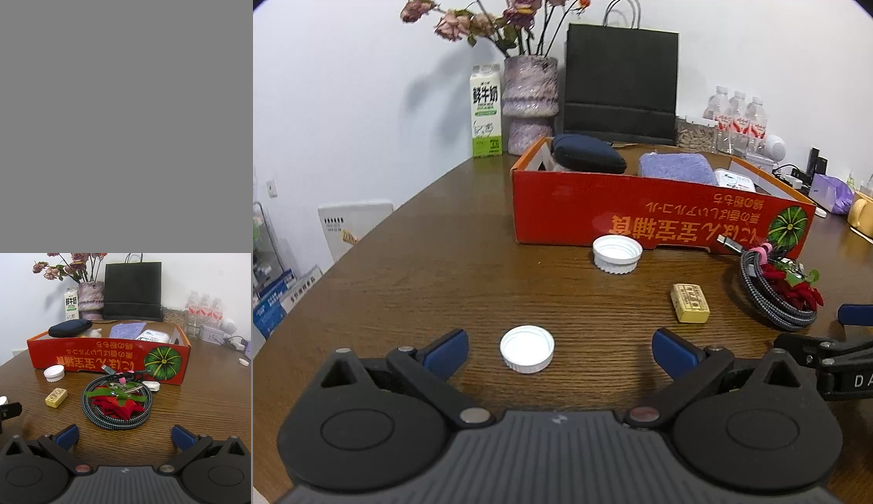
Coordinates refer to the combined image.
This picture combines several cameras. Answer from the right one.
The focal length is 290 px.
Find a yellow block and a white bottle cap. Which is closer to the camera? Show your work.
Yellow block: pixel (690, 304), depth ≈ 18.8 cm
White bottle cap: pixel (527, 348), depth ≈ 15.9 cm
Compare the depths: 15.9 < 18.8
Closer: white bottle cap
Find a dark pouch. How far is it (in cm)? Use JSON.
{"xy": [588, 153], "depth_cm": 26.8}
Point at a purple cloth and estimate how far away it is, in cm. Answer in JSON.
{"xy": [677, 166], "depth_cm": 36.6}
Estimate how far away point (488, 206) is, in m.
0.375
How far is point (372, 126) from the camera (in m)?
0.727
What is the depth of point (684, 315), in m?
0.184
